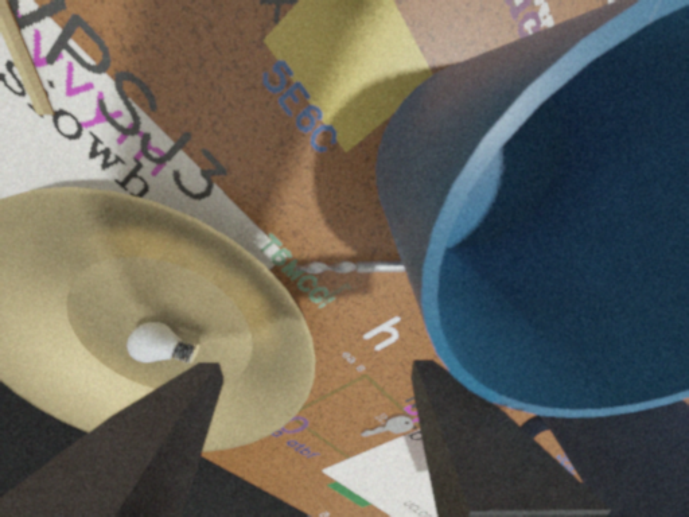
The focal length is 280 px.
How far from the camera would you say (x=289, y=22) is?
112mm

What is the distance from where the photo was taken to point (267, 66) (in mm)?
119

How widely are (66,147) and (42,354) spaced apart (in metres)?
0.139

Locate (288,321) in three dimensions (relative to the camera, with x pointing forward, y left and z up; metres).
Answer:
(0.160, 0.031, -0.035)

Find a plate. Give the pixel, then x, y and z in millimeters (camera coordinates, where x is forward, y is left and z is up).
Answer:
(131,279), at (165, 124, -12)

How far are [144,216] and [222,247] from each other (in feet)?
0.121

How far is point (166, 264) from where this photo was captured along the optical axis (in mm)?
160

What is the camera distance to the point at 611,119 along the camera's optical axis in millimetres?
99

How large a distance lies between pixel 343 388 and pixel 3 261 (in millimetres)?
212

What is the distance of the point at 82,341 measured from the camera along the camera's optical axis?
188mm

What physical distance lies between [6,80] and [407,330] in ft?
0.767

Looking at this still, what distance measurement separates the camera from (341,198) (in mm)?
146

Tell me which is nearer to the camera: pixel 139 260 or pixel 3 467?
pixel 139 260

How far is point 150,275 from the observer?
6.44 inches

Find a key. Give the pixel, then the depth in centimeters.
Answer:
(392, 424), 23.1 centimeters

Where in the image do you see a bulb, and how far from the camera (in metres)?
(159, 343), 0.165 metres

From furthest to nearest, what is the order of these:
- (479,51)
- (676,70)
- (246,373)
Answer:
(246,373) → (479,51) → (676,70)

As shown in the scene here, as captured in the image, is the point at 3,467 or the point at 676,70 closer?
the point at 676,70

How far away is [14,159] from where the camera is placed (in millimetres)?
138

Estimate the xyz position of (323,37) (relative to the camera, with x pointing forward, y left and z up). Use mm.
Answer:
(114, 8, 89)

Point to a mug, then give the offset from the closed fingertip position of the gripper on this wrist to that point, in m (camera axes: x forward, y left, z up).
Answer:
[553, 212], offset (0.036, -0.106, 0.059)
